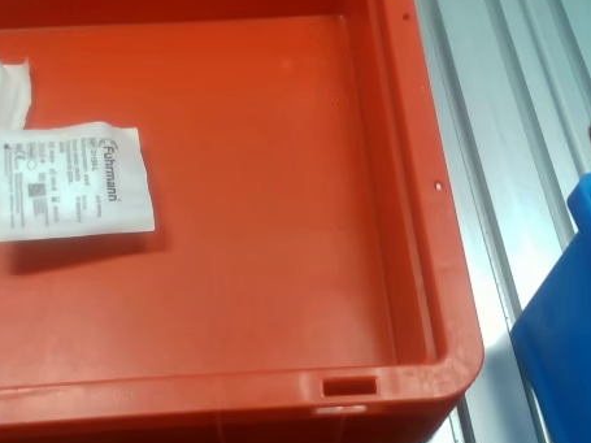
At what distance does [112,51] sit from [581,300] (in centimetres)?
31.5

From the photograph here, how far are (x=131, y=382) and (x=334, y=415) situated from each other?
8.3 cm

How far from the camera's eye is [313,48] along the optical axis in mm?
502

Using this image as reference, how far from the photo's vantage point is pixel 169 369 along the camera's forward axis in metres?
0.394

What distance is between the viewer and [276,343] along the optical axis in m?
0.403

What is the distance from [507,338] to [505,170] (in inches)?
4.11

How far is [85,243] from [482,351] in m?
0.220

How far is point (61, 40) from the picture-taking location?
19.61 inches

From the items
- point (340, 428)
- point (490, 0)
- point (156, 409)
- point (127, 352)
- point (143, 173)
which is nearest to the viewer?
point (156, 409)

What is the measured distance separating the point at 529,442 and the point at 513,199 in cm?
13.8

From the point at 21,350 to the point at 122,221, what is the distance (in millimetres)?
82

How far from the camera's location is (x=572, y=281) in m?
0.342

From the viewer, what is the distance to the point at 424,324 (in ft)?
1.134

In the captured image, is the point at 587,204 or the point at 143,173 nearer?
the point at 587,204

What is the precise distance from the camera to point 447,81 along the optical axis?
49.5 cm

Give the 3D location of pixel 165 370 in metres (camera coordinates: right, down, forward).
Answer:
(-0.065, 0.075, 0.394)

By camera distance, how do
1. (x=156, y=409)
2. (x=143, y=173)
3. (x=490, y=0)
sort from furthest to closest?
(x=490, y=0) → (x=143, y=173) → (x=156, y=409)

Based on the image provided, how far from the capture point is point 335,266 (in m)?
0.426

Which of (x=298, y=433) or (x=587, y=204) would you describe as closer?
(x=587, y=204)

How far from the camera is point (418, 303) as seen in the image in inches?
13.81

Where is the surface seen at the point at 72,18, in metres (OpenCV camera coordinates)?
(-0.140, -0.127, 0.498)

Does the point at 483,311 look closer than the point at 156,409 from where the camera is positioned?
No

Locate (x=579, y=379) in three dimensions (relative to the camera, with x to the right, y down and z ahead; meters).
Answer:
(0.124, 0.069, 0.350)
